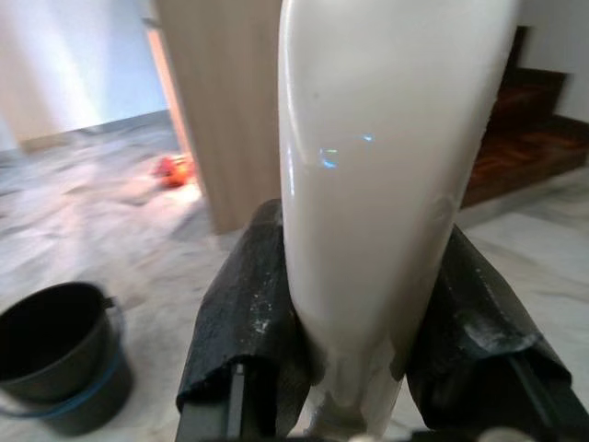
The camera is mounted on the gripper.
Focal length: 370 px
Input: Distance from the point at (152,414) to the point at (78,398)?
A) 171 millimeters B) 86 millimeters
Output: A
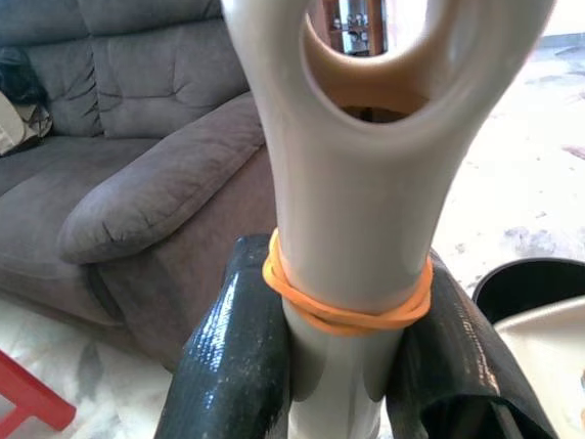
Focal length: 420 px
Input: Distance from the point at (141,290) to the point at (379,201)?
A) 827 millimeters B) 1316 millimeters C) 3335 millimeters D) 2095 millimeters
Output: A
